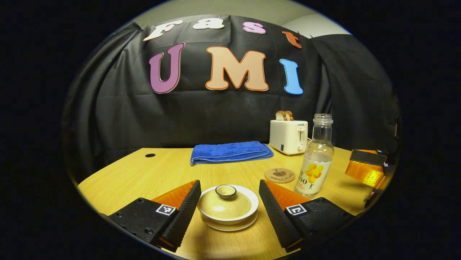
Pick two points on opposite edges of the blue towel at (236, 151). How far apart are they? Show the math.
True size: about 34.4 cm
Edges: (191, 155), (270, 149)
Size in the image = sqrt((270 - 191)^2 + (155 - 149)^2) = 79 px
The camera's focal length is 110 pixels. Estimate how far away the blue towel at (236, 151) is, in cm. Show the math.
Depth = focal length * true size / size in the image = 110 * 34.4 / 79 = 47.9 cm
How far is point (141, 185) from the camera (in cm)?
21.1
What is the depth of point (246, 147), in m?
0.533
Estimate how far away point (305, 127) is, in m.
0.394
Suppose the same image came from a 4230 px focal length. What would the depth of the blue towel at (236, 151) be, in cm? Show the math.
Depth = focal length * true size / size in the image = 4230 * 34.4 / 79 = 1841.9 cm
